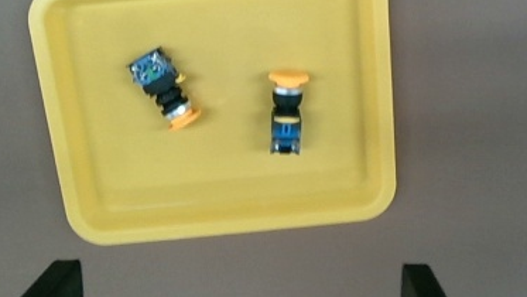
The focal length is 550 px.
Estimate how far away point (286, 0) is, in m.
0.53
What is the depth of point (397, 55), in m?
0.55
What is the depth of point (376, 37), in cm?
51.9
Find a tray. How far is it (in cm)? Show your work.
Location: (141, 181)
Edges: (46, 117), (391, 84)
Span in the image = sqrt((391 - 46)^2 + (117 - 84)^2) = 347 px
True span: about 33.3 cm
Distance = focal length * true span / span in the image = 550 * 33.3 / 347 = 52.8 cm
